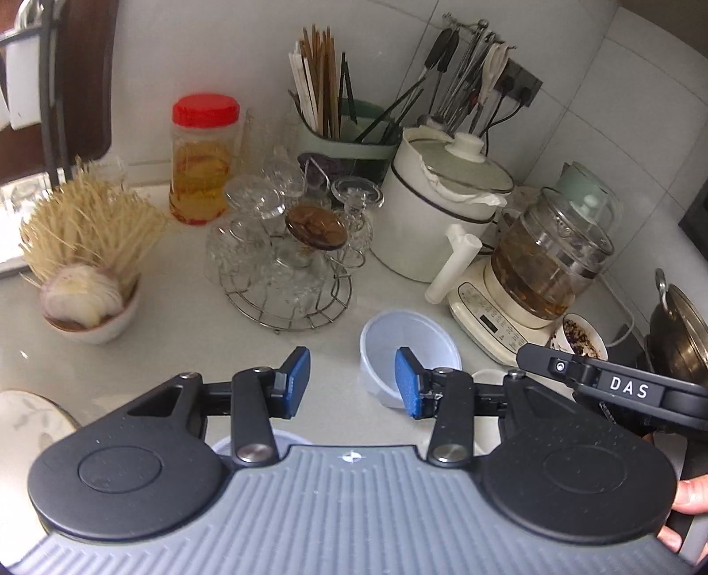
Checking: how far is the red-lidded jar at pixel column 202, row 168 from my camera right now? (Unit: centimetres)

38.9 cm.

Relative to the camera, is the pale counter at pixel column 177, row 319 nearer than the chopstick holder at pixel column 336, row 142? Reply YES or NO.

YES.

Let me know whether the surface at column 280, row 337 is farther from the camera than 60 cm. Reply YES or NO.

NO.

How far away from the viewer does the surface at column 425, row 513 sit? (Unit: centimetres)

4.3 cm.

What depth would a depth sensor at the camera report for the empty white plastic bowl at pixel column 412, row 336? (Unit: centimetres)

38.5 cm.

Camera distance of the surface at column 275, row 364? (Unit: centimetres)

33.2 cm.

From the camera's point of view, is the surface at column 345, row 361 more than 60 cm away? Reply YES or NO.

NO.

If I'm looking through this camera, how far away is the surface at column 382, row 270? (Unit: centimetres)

49.1 cm.

